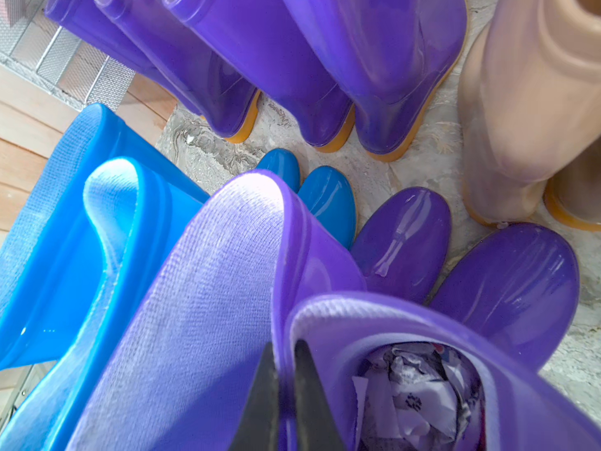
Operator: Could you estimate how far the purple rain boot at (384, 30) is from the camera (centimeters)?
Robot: 21.5 centimeters.
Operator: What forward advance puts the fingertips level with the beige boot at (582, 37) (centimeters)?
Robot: 3.6 centimeters.
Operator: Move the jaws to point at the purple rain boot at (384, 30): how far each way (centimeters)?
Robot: Right 7.3 centimeters / up 10.2 centimeters.
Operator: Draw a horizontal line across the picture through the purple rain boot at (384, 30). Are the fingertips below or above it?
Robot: Below.
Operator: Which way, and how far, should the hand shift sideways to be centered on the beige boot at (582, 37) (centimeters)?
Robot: Right 9.1 centimeters.
